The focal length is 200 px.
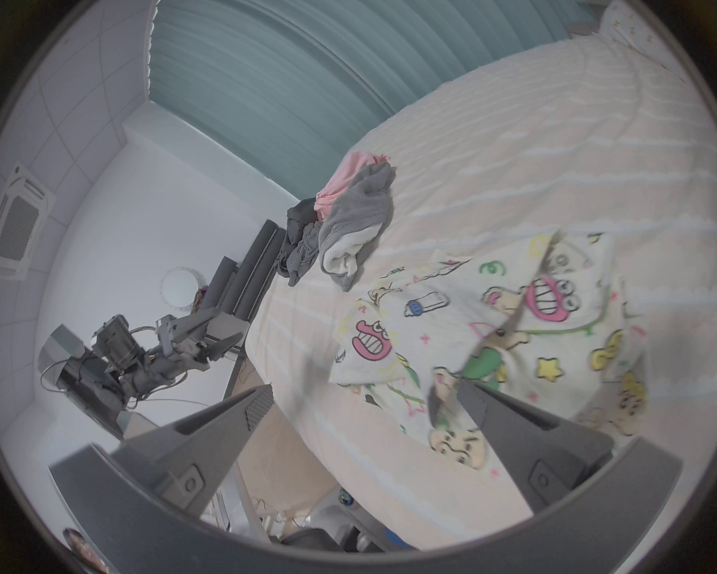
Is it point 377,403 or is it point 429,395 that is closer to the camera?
point 429,395

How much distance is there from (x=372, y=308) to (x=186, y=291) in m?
2.57

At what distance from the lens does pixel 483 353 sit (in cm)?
11.4

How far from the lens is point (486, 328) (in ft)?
0.36

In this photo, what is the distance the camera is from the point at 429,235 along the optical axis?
29.5 centimetres

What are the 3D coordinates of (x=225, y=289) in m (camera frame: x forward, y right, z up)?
(1.949, -1.481, -0.020)

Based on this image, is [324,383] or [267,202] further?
[267,202]

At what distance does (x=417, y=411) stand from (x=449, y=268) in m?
0.14

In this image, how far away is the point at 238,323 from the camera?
6.830ft

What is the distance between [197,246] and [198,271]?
28.9 cm

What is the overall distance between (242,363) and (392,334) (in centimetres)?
270.6

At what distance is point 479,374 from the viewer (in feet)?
0.36

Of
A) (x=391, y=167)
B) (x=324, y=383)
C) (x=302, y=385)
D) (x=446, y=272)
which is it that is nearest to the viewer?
(x=446, y=272)

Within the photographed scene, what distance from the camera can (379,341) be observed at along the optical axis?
0.644 ft

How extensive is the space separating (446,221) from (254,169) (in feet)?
8.60

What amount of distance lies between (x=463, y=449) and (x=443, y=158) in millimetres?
490

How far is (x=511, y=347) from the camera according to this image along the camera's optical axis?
0.13 m

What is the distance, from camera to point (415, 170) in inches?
16.82

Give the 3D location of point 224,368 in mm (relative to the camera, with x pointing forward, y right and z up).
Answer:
(2067, -1679, -1008)

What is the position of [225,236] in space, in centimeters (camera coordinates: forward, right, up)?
(204.3, -158.6, 60.2)

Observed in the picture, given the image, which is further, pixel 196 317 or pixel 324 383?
pixel 324 383

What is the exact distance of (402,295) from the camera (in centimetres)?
17.5

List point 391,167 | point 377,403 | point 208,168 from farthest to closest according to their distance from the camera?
point 208,168
point 391,167
point 377,403
